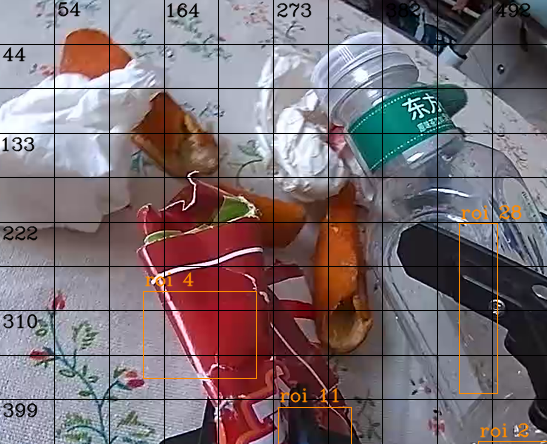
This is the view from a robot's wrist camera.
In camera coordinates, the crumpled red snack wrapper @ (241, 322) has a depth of 10 centimetres.
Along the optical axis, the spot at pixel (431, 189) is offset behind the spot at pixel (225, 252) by 3 centimetres.
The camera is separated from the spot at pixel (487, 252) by 12 centimetres.
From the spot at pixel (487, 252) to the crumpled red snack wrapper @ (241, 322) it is 7 centimetres.
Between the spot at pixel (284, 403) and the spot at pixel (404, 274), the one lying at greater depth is the spot at pixel (404, 274).
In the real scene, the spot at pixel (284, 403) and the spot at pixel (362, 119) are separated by 10 centimetres, point to point.
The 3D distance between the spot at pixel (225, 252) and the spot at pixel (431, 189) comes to 7 centimetres.
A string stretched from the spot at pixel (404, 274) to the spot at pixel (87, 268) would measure 11 centimetres.
